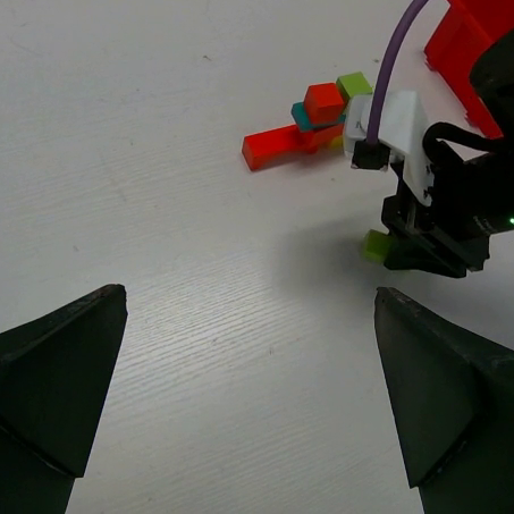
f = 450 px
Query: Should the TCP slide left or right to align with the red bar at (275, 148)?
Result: Right.
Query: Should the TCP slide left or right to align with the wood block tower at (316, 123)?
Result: Right.
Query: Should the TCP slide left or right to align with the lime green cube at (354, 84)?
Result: Right.
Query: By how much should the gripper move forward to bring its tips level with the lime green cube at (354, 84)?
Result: Approximately 284 millimeters.
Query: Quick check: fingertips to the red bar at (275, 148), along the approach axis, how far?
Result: Approximately 267 millimeters.
